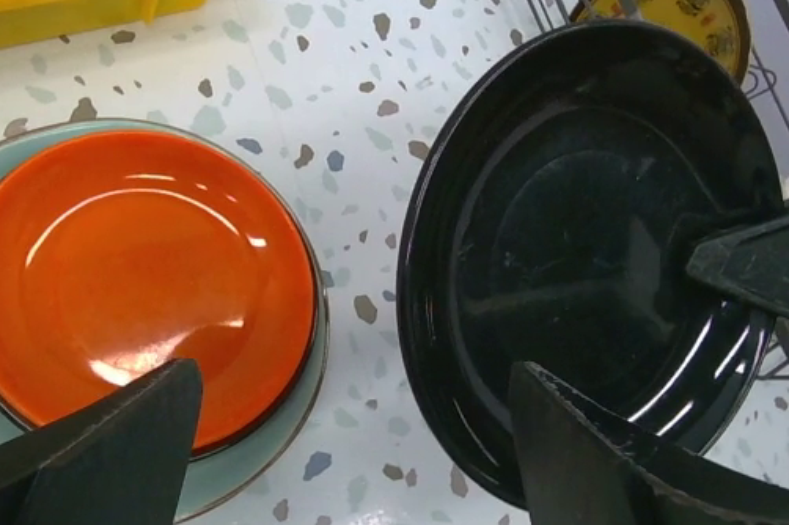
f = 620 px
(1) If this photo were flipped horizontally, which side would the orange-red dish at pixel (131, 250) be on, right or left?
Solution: Right
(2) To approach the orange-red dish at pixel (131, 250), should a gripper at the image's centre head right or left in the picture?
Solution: Left
